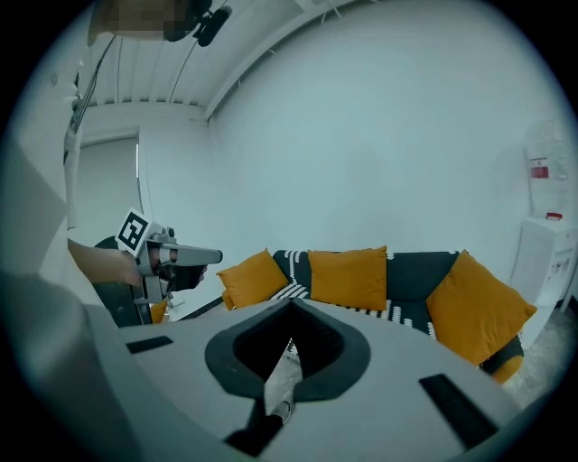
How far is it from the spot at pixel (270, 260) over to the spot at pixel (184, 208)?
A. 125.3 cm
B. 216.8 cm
A
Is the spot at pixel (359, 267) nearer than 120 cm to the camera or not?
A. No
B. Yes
B
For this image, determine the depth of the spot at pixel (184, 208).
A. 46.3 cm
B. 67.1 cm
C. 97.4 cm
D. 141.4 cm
D
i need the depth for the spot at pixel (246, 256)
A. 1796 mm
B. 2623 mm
A
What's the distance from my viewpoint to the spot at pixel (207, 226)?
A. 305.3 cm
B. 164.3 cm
B
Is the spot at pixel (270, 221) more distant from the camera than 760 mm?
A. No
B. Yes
B
